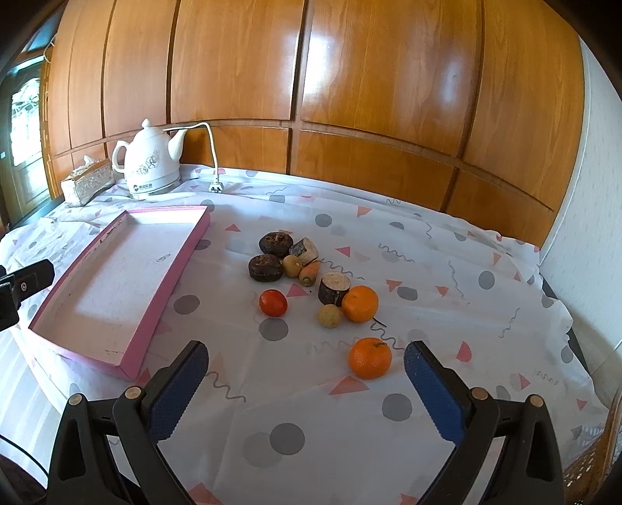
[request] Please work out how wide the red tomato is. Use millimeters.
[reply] 30 millimeters
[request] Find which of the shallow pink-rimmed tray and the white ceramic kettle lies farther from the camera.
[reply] The white ceramic kettle
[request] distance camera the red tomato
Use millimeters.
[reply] 250 millimeters
